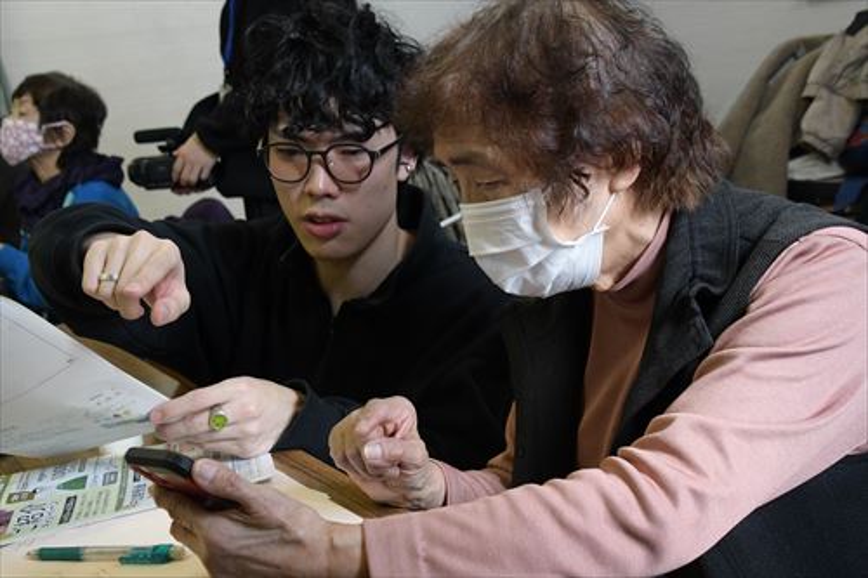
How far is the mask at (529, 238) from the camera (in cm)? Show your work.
Opposite edges: (463, 229), (606, 229)
Real size ~ 12.0 cm
Size in the image = 606 - 463 = 143 px
Focal length ~ 1080 px
Depth = focal length * real size / size in the image = 1080 * 12.0 / 143 = 90.6 cm
